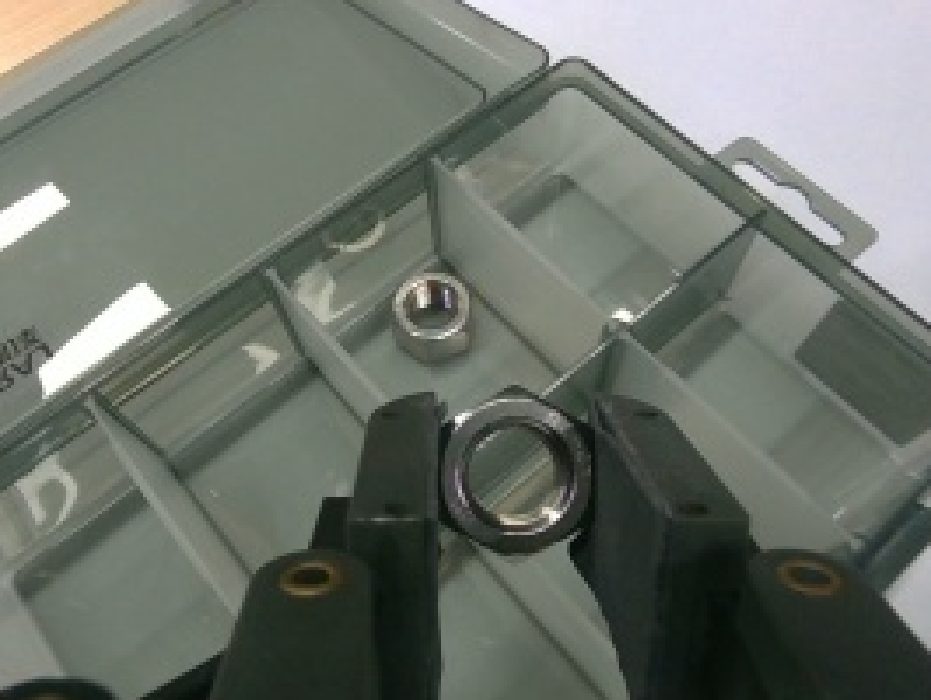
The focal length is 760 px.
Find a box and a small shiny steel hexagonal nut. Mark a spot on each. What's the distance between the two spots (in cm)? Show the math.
Box: pixel (92, 271), depth ≈ 22.0 cm
Small shiny steel hexagonal nut: pixel (432, 299), depth ≈ 20.4 cm
Difference in the image plane ≈ 10.0 cm
Depth difference = 22.0 − 20.4 = 1.6 cm
Distance = √(difference in the image plane² + depth difference²) = √(10.0² + 1.6²) = 10.1 cm
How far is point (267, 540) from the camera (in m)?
0.189
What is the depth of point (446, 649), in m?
0.176
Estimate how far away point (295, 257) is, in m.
0.178
